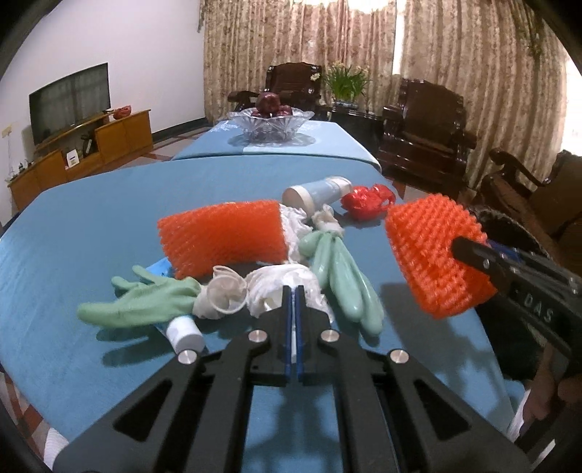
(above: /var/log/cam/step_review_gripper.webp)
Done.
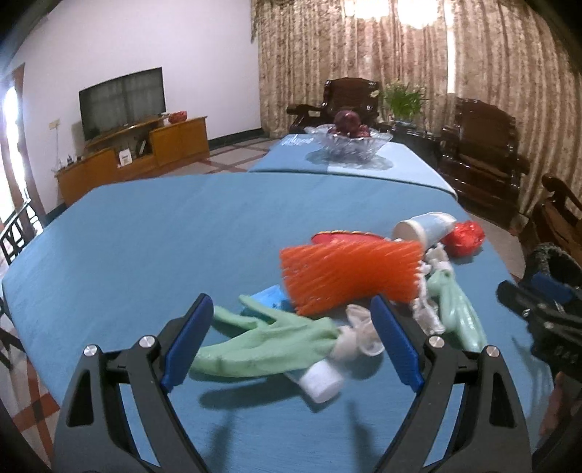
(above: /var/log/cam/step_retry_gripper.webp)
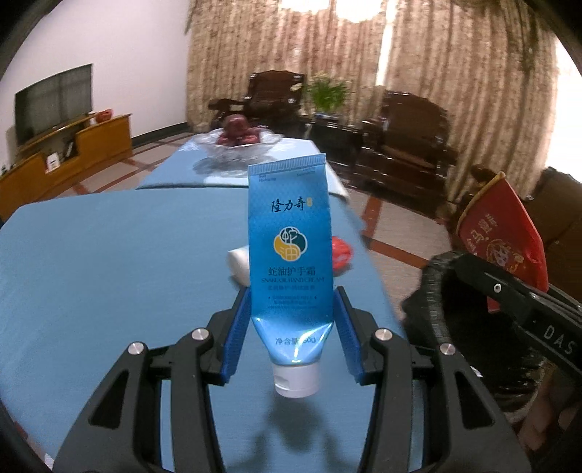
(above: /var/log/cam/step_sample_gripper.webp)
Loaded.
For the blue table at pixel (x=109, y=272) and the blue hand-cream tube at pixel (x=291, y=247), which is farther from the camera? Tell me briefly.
That's the blue table.
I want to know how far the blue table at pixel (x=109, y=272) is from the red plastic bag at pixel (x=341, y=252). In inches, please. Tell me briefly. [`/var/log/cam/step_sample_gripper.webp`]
My estimate is 14.3 inches.
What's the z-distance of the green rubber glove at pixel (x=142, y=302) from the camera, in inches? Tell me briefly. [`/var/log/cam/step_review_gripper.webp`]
5.9 inches, roughly.
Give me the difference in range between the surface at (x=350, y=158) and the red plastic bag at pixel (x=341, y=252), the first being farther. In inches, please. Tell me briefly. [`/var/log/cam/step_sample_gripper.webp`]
The gap is 62.3 inches.
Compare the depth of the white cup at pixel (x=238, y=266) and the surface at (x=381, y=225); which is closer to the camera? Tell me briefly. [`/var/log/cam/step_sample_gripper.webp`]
Going with the white cup at pixel (x=238, y=266).
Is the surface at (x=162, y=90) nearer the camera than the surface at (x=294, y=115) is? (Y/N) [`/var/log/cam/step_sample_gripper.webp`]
N.
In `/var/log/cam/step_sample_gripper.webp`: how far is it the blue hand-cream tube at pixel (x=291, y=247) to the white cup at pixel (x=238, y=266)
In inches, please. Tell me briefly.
About 6.2 inches.
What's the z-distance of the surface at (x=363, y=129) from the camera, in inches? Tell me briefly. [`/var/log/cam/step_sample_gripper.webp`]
63.1 inches, roughly.
